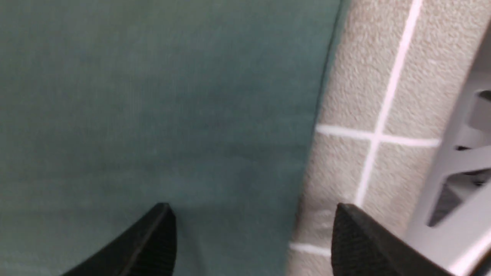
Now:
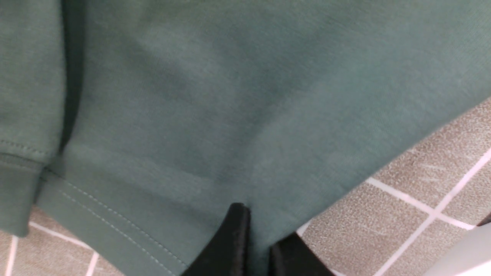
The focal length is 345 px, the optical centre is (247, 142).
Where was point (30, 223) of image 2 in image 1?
out of view
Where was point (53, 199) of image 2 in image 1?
out of view
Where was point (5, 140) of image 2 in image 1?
out of view
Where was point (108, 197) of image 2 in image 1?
out of view
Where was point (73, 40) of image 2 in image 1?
out of view
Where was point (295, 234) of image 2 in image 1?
on the gripper
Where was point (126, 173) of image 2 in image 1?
out of view
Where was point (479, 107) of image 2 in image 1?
[328, 147]
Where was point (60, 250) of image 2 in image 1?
out of view
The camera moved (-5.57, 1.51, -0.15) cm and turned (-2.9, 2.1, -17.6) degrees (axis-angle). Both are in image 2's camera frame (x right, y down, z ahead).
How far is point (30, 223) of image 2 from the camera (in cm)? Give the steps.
Same point in image 1: out of view, so can't triangulate
Depth by eye ≈ 16.1 cm
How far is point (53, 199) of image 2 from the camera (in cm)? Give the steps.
Same point in image 1: out of view, so can't triangulate
Depth by eye ≈ 14.6 cm
